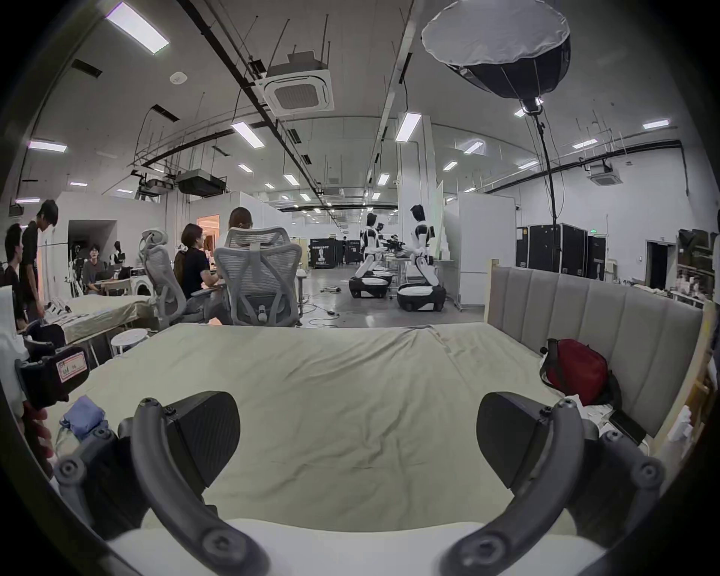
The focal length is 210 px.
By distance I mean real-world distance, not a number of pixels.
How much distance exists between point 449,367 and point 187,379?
949 mm

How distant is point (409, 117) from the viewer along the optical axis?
2981 mm

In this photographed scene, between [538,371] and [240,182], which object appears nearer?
[538,371]

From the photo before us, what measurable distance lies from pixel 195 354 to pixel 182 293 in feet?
2.868

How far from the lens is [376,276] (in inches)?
163.03

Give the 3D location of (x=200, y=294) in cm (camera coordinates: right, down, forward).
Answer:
(-125.3, 5.1, 137.0)

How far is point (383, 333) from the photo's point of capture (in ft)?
3.441

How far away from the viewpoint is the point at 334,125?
205.96 inches

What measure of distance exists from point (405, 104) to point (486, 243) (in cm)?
445.8

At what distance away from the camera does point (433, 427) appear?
0.434 meters

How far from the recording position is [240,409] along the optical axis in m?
0.469

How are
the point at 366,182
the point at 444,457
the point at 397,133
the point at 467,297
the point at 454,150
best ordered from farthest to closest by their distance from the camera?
1. the point at 366,182
2. the point at 454,150
3. the point at 397,133
4. the point at 467,297
5. the point at 444,457

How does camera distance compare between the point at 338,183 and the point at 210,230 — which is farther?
the point at 338,183

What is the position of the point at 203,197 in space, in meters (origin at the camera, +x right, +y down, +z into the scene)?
(-5.310, -3.060, 5.524)

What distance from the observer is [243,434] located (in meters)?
0.386

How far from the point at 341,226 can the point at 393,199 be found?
6.759 ft

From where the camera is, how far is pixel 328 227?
7.376 m

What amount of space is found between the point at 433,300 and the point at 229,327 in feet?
8.274

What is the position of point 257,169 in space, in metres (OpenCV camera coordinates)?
(-3.577, -4.146, 6.177)

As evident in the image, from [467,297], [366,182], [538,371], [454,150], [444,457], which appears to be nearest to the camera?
[444,457]

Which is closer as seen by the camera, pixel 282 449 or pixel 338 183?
pixel 282 449

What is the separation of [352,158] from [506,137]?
213.06 inches

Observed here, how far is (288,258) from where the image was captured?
3.749 feet
